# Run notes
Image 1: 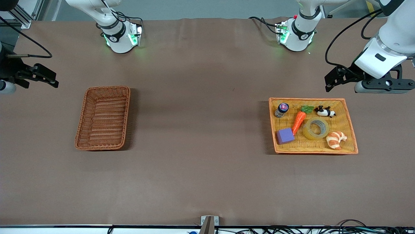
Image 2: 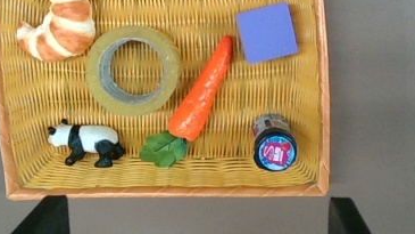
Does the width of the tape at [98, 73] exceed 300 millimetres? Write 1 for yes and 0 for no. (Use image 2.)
0
